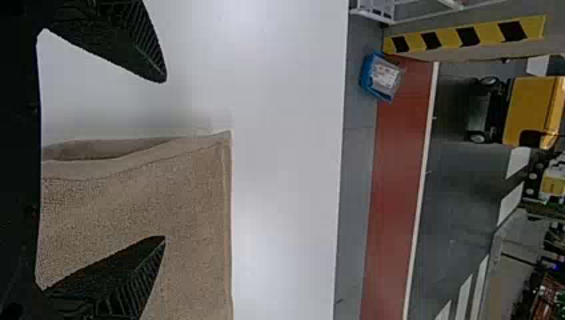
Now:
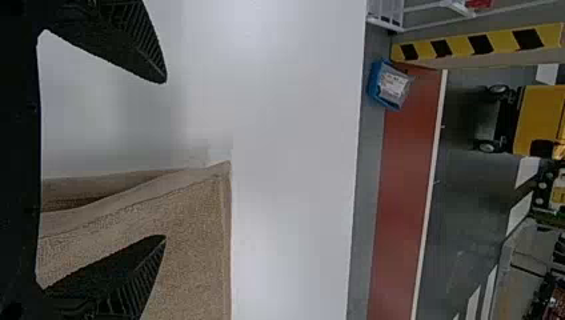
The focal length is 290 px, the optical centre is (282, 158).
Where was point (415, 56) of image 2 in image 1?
[406, 48]
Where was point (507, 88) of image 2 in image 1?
[497, 80]
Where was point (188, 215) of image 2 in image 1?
[195, 176]
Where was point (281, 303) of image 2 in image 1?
[276, 264]
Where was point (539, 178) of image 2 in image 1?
[529, 168]
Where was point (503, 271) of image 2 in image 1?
[493, 260]
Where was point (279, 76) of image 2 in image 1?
[271, 59]
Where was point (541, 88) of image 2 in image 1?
[530, 80]
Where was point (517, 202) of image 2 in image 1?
[508, 192]
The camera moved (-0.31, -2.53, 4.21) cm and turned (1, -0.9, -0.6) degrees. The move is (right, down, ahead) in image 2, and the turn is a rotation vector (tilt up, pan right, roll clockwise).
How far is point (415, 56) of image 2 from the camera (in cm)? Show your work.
In image 1: (406, 48)
Lens distortion: small
Corrected for the turn = (406, 48) rotated by (-1, 0.9, 0.6) degrees = (412, 54)
Parallax in x = 412 - 415 = -3 px, too small to triangulate
Estimated depth ~ 174.4 cm
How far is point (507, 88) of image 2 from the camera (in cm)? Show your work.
In image 1: (497, 80)
Lens distortion: small
Corrected for the turn = (497, 80) rotated by (-1, 0.9, 0.6) degrees = (504, 87)
Parallax in x = 504 - 507 = -3 px, too small to triangulate
Estimated depth ~ 305.1 cm
